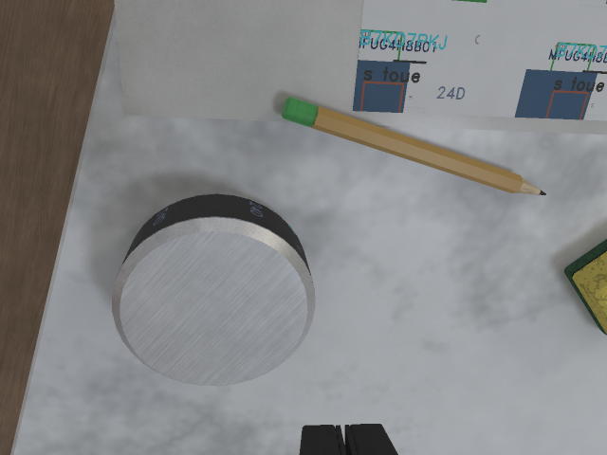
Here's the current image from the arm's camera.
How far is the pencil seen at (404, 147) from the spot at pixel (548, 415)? 21.9 cm.
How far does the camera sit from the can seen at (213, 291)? 18.8 cm.
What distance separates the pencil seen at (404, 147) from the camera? 20.1 cm.
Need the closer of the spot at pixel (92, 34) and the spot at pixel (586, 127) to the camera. The spot at pixel (586, 127).
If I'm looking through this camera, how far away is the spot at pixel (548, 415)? 30.0 cm.
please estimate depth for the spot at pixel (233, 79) 18.8 cm.
